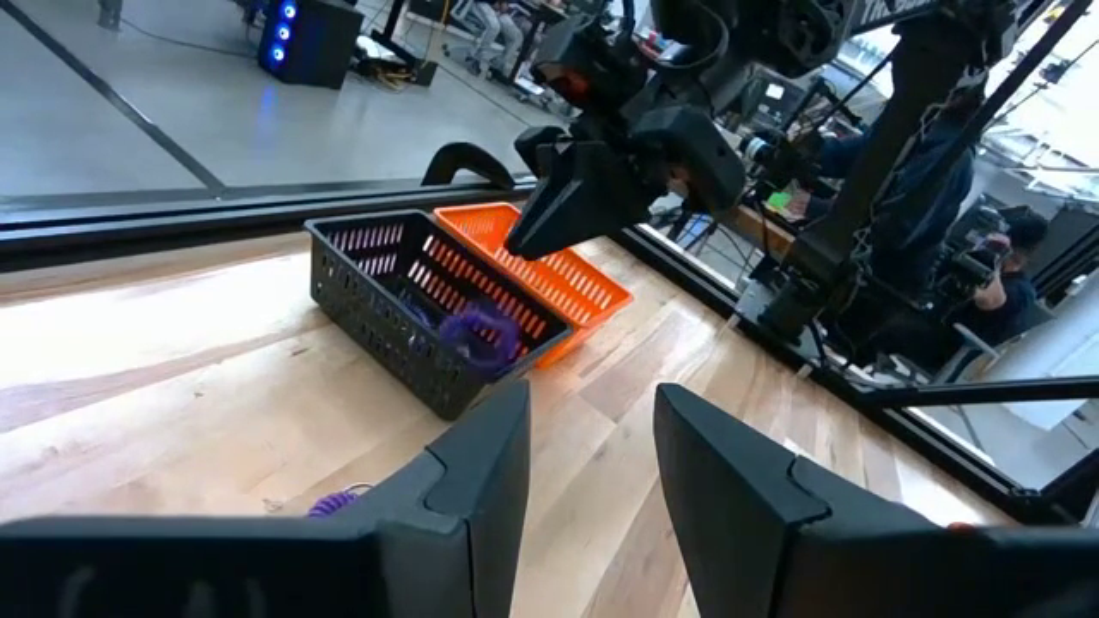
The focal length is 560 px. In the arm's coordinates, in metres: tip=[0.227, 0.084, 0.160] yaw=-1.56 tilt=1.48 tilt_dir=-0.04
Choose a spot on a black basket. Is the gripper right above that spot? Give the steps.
Black basket: pixel (395, 266)
Where the gripper would land: below the image
Offset right in the image ~ -0.077 m
Offset up in the image ~ 0.309 m
Image right, in the arm's axes = (cos(yaw), sin(yaw)) = (cos(-1.56), sin(-1.56)) = (0.011, -1.000)
Image up, in the arm's axes = (-sin(yaw), cos(yaw)) = (1.000, 0.011)
Move = offset right * image right + offset up * image up = -0.077 * (0.011, -1.000) + 0.309 * (1.000, 0.011) = (0.308, 0.080) m
Target = tip + move = (0.227, 0.084) + (0.308, 0.080) = (0.535, 0.164) m
Distance to move = sqrt(0.308**2 + 0.080**2) = 0.318 m
Lined up (within 0.02 m)? 0.318 >= 0.02, so no
